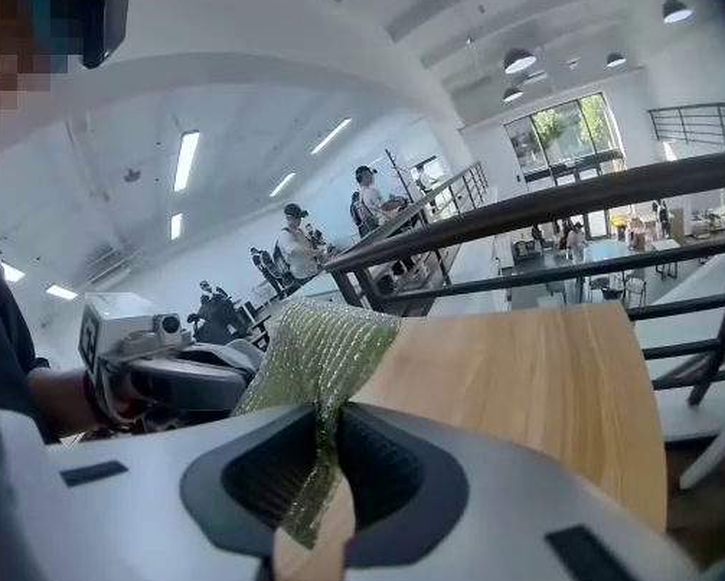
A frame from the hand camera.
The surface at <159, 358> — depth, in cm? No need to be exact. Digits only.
13
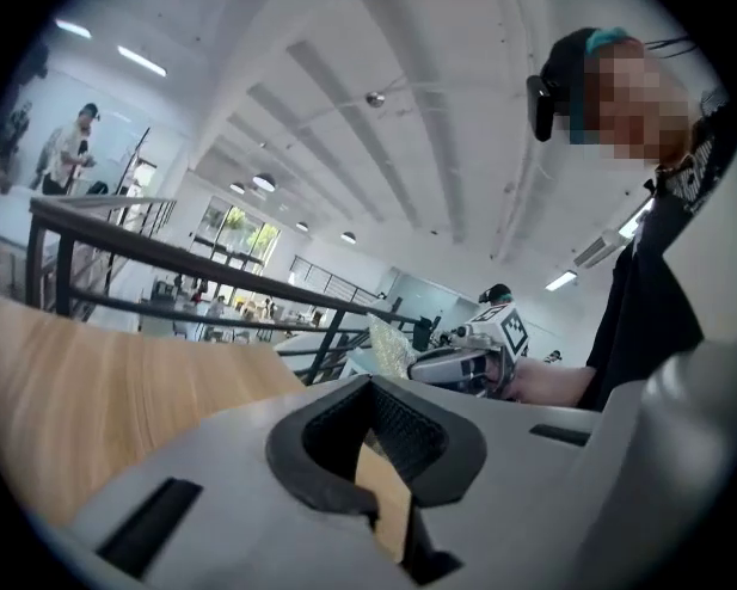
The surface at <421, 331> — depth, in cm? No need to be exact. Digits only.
314
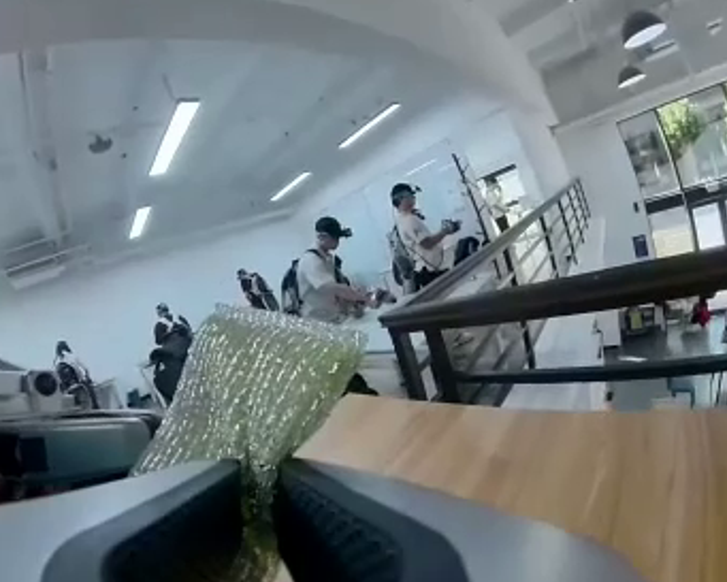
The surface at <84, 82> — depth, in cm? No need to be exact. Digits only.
178
